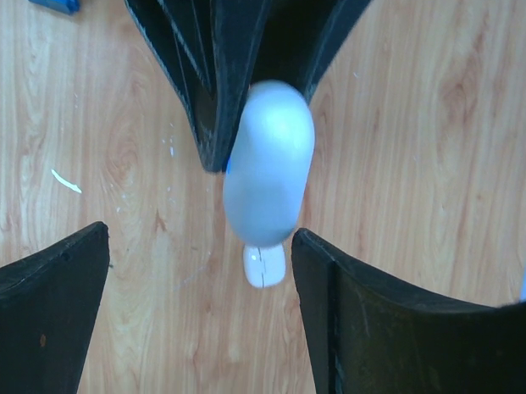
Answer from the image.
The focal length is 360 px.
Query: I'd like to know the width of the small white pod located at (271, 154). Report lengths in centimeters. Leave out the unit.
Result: 2.9
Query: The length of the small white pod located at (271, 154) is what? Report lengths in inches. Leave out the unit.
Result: 2.5
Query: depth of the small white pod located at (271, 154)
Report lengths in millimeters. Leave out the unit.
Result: 125
